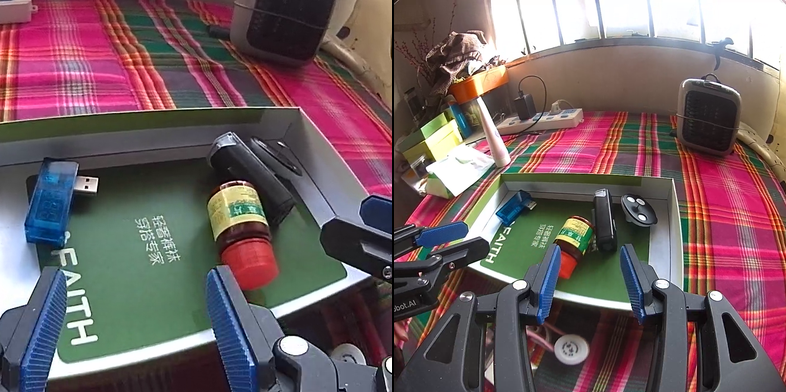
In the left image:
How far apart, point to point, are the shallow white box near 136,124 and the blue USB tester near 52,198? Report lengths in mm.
About 75 millimetres.
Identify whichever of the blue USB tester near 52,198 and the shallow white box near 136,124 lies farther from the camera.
It would be the shallow white box.
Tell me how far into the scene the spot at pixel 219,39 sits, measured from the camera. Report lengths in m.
It's roughly 0.435 metres from the lens.
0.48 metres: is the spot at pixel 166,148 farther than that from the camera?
No.
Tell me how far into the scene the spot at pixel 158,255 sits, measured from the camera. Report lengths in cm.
The depth is 20.2 centimetres.
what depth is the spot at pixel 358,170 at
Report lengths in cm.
Maybe 32.4 centimetres.
